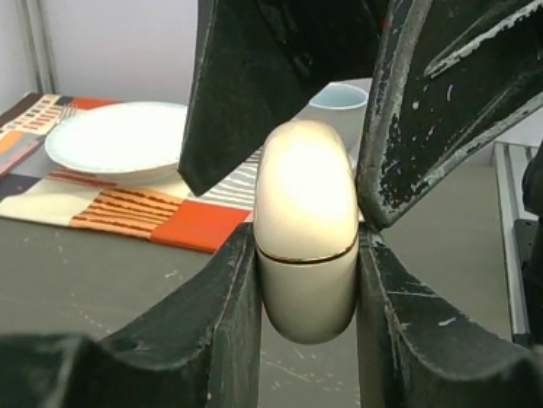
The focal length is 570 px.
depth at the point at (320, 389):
433 millimeters
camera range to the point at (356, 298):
128 millimeters
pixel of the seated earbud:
Not in this picture
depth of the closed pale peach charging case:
117 millimeters
